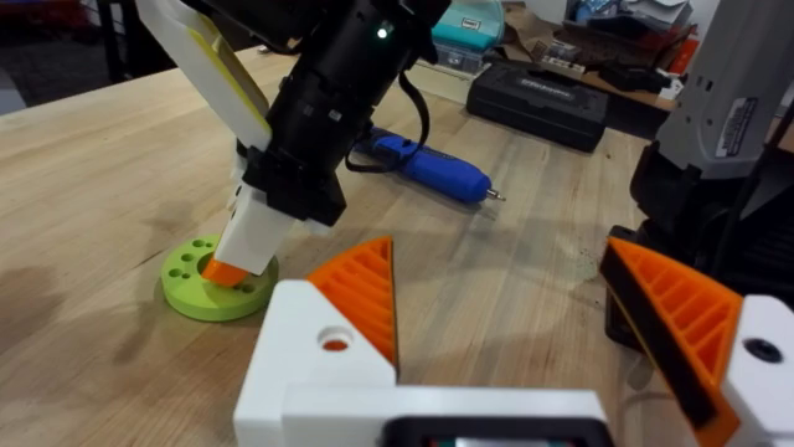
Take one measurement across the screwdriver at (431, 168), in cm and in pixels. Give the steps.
True size ≈ 4.7 cm
Edges: (424, 185), (439, 151)
Apparent size = √((439 - 424)² + (185 - 151)²) = 37 px
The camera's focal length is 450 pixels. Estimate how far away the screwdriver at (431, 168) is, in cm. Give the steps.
Distance = focal length × true size / apparent size = 450 × 4.7 / 37 = 57.2 cm
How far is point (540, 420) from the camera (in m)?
0.083
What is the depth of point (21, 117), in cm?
53.9
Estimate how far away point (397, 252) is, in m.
0.453
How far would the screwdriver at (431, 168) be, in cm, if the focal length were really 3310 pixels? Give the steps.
Distance = focal length × true size / apparent size = 3310 × 4.7 / 37 = 420.5 cm
